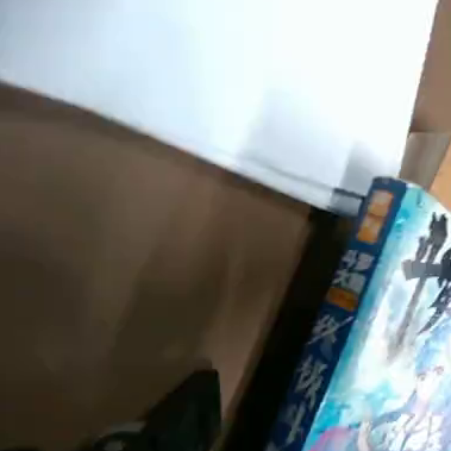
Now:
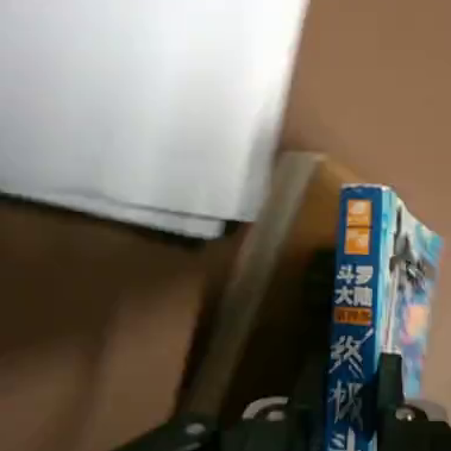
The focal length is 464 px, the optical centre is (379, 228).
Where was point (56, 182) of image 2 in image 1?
[226, 146]
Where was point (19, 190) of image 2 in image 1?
[195, 152]
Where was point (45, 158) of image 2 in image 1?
[219, 119]
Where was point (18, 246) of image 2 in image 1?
[187, 212]
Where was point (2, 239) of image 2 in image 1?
[175, 203]
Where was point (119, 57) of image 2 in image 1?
[289, 17]
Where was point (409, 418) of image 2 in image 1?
on the gripper
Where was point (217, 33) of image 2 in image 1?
[370, 1]
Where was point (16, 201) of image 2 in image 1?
[190, 163]
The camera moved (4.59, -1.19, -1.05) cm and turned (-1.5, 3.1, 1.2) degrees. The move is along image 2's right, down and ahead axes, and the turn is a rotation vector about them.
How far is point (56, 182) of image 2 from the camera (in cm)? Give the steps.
In image 1: (226, 146)
Lens distortion: small
With the camera's turn undone = (226, 146) rotated by (1.5, -3.1, -1.2) degrees = (195, 135)
Disparity in x = 195 - 56 = 139 px
Pixels from centre = 195 - 379 = -184 px
Depth = (focal length * move right - pixels from centre * move ahead) / disparity = (464 * 4.59 - (-184) * (-1.05)) / 139 = (2129.76 - 193.2) / 139 = 1936.56 / 139 = 13.9 cm
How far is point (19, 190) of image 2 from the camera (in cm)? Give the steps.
In image 1: (195, 152)
Lens distortion: too large to triangulate
Depth ≈ 12.9 cm
